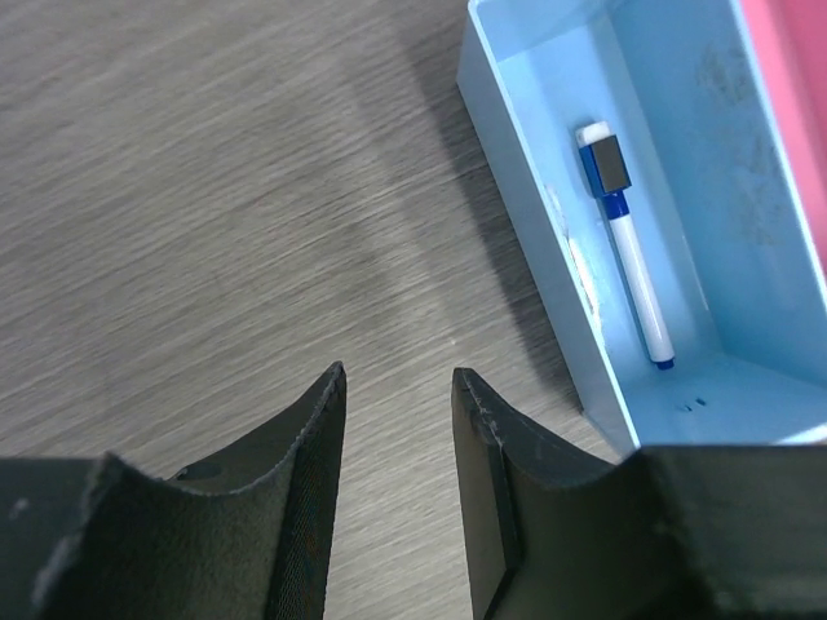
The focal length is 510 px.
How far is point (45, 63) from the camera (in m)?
0.207
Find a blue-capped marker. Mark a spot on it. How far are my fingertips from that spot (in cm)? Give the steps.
Where the fingertips would meet: at (403, 375), depth ≈ 14.9 cm
Blue-capped marker: at (601, 155), depth ≈ 20.7 cm
Forward = object depth - fingertip depth = 20.7 - 14.9 = 5.8 cm
Right of the fingertips ≈ 8.0 cm
Down from the fingertips ≈ -8.3 cm
Total distance = sqrt(forward^2 + right^2 + down^2) = sqrt(5.8^2 + 8.0^2 + (-8.3)^2) = 12.9 cm
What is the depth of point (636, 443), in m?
0.165
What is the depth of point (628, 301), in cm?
22.8
